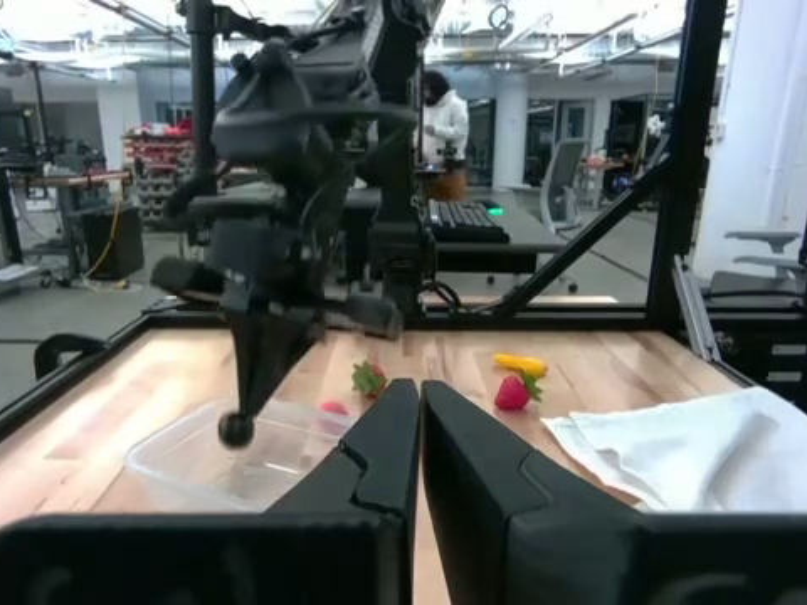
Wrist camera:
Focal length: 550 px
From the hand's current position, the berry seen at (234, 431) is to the left.
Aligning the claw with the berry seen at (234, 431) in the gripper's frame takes 12 cm to the left and 18 cm down.
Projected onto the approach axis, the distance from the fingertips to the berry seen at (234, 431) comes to 26 cm.
